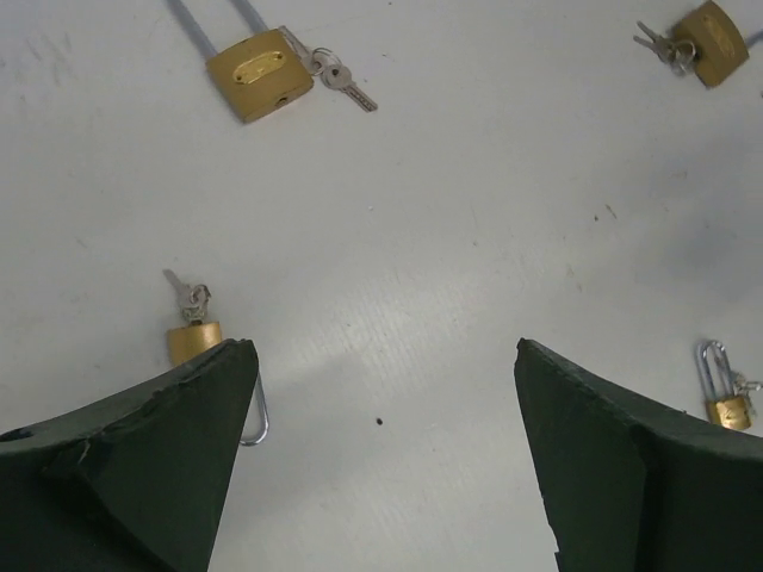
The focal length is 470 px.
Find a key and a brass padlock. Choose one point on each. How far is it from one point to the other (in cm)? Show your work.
Key: at (337, 76), depth ≈ 33.5 cm
Brass padlock: at (730, 408), depth ≈ 36.6 cm
Offset in the image plane ≈ 39.5 cm
Depth offset = 36.6 - 33.5 = 3.1 cm
Total distance = sqrt(offset in the image plane^2 + depth offset^2) = sqrt(39.5^2 + 3.1^2) = 39.6 cm
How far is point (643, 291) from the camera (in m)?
0.38
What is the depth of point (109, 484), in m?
0.07
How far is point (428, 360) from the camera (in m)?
0.32
